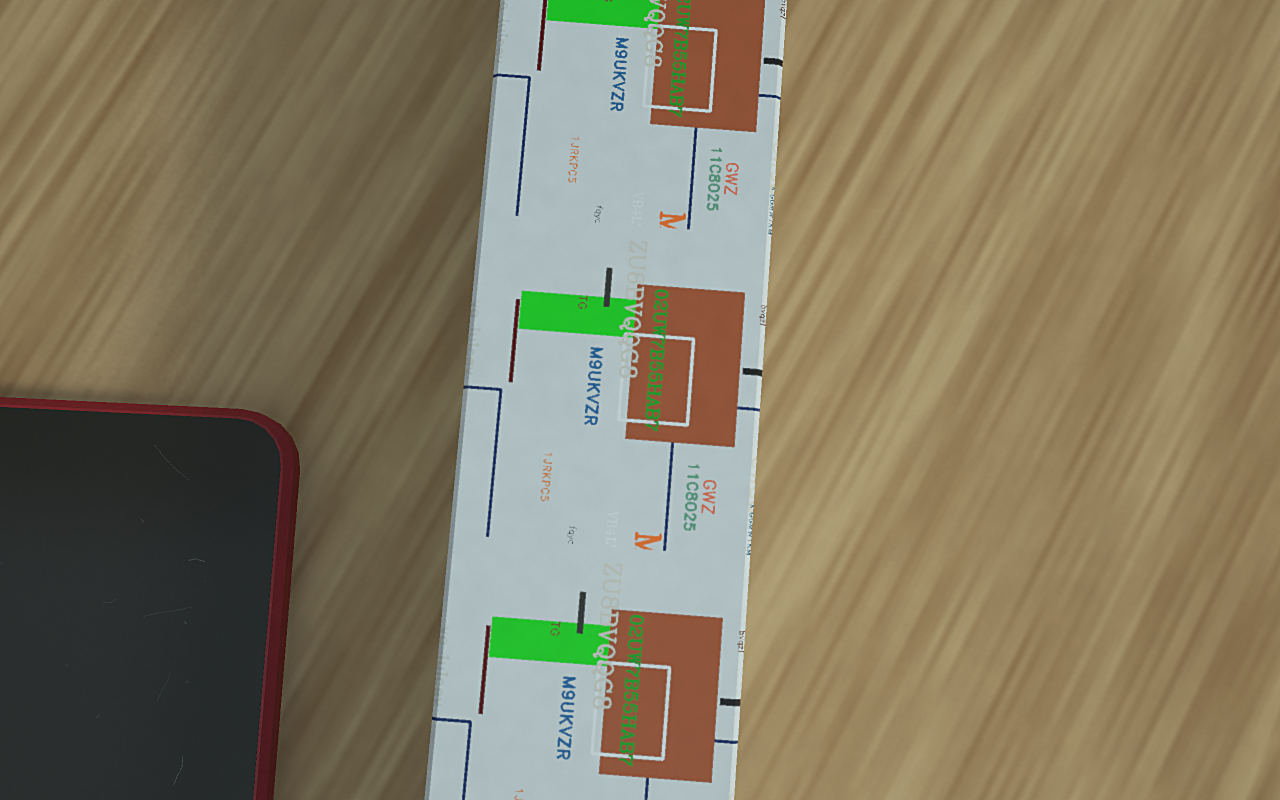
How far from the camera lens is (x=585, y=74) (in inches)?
8.64

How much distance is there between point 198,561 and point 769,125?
127mm

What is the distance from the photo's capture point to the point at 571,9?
22.1 cm

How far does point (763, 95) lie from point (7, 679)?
0.168 meters

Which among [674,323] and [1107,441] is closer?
[674,323]

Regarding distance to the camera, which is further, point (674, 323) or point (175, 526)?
point (175, 526)

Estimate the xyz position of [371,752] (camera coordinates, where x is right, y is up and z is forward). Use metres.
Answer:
(-0.049, -0.065, 0.247)

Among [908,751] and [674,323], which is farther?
[908,751]

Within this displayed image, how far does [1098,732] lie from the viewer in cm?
24.9

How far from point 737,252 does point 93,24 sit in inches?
5.58

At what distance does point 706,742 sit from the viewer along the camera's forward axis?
0.676 feet

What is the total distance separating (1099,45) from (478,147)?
0.124 m

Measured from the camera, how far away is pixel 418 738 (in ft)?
0.813

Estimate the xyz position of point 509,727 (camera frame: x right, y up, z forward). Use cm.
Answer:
(-2.0, -5.0, 20.6)

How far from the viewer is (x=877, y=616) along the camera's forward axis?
25.1 cm

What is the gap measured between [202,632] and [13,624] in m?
0.034

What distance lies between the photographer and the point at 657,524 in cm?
21.0

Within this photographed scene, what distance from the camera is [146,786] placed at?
9.37 inches

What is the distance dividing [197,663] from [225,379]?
5.3 cm

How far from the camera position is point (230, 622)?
24.2 centimetres

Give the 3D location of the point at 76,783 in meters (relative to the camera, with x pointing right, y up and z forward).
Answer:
(-0.100, -0.068, 0.238)
